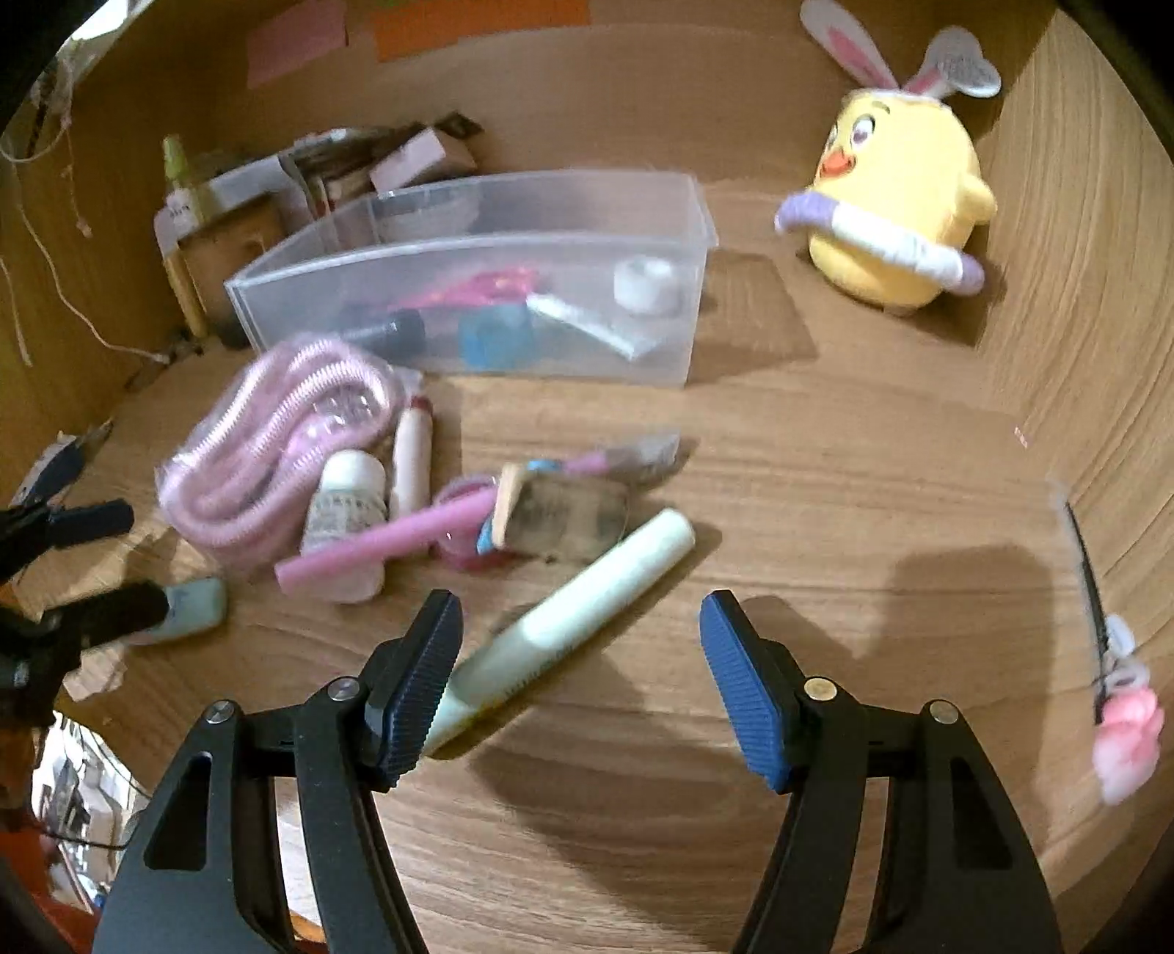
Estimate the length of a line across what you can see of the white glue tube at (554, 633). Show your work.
Real size ~ 1.5 cm
Edge pixels: (534, 607), (568, 652)
Size in the image = sqrt((568 - 534)**2 + (652 - 607)**2) = 56 px
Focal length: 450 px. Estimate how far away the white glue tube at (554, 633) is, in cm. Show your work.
Distance = focal length * real size / size in the image = 450 * 1.5 / 56 = 12.1 cm
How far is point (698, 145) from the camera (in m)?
0.304
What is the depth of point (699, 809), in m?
0.093
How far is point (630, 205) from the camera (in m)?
0.267
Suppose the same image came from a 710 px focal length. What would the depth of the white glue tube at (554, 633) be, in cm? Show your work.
Distance = focal length * real size / size in the image = 710 * 1.5 / 56 = 19.0 cm
